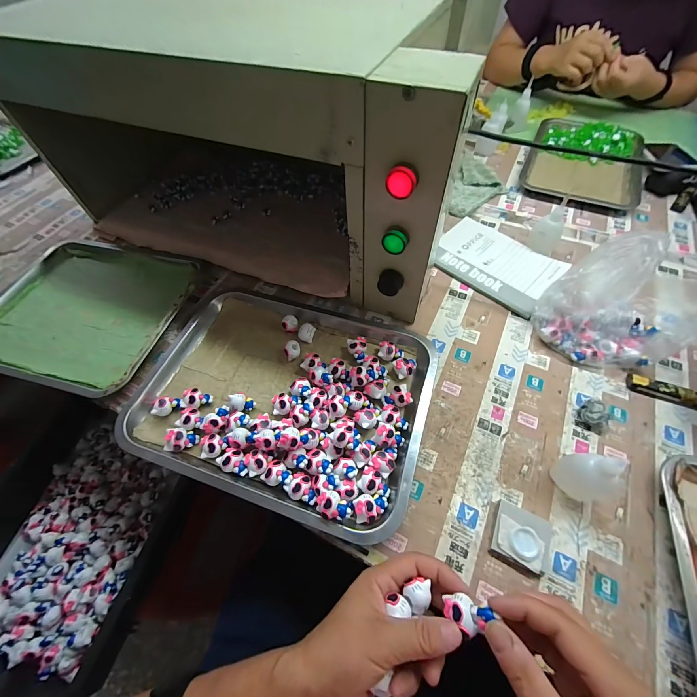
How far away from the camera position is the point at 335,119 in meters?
0.28

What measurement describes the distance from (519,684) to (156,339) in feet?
1.64

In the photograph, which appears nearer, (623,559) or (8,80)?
(623,559)

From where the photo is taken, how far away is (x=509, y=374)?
41.3cm

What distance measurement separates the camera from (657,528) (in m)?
0.32

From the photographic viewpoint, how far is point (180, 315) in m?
0.47

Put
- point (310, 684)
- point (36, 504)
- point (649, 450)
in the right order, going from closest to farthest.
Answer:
point (310, 684), point (649, 450), point (36, 504)

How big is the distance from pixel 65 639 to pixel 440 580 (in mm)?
566

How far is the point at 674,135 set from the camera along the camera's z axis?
26.55 inches

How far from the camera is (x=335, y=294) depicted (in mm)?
477

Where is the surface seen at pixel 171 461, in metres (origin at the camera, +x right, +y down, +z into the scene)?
(-0.196, 0.124, 0.346)

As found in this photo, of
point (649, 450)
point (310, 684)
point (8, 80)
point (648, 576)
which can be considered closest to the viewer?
point (310, 684)

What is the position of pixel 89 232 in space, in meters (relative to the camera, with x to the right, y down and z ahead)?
(-0.509, -0.229, 0.616)

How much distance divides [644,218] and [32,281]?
108.3 centimetres

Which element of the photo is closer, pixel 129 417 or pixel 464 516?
pixel 464 516

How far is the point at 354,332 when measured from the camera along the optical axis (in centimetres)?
45.2

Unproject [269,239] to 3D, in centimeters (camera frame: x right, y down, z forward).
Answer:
(-13.8, -19.2, 55.1)

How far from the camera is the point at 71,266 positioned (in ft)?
1.83

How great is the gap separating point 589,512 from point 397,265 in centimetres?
33.9

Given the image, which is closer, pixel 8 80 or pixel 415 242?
pixel 415 242

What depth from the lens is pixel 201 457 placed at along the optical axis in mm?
350

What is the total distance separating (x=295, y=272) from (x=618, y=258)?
1.435 feet

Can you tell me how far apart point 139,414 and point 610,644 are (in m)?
0.53
